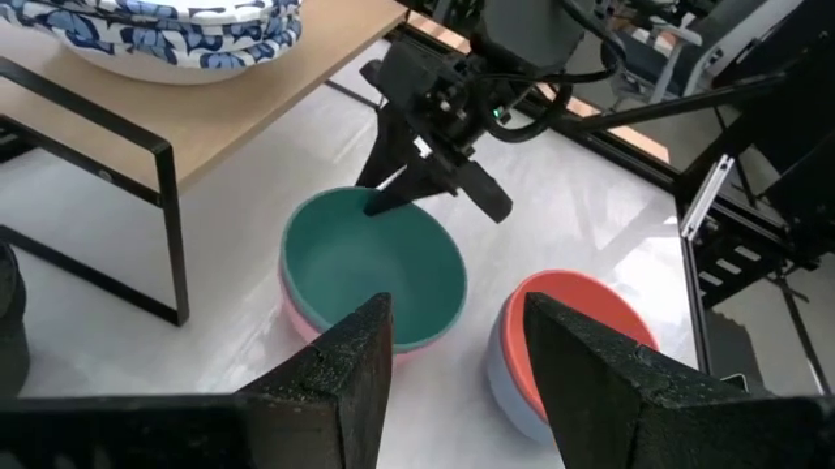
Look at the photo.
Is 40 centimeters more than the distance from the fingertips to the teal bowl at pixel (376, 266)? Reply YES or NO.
YES
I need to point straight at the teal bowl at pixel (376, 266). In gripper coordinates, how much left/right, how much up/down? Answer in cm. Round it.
Left 5 centimeters, down 9 centimeters
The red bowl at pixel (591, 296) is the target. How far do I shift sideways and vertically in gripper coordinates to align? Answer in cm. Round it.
Right 15 centimeters, down 13 centimeters
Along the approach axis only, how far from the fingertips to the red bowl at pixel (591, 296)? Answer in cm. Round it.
25 centimeters
